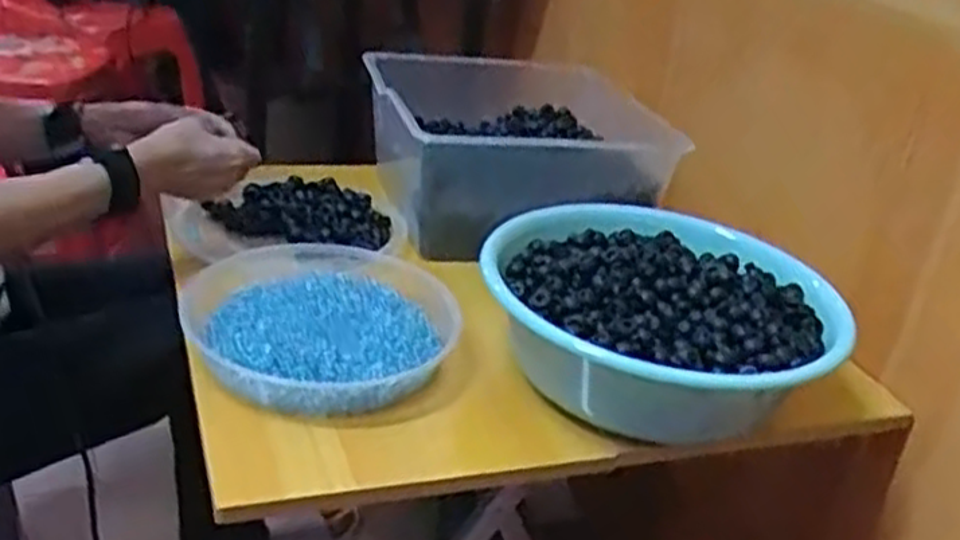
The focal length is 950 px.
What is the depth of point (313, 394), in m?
0.80
